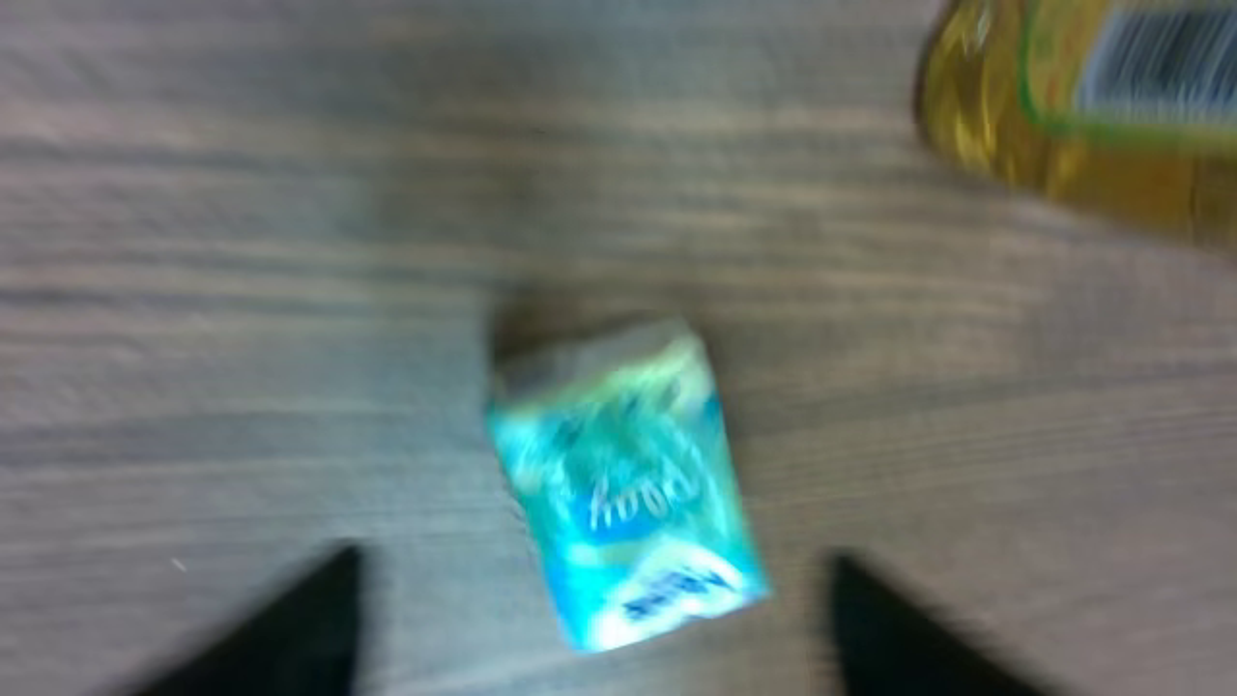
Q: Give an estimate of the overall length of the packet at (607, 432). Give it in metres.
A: 0.075
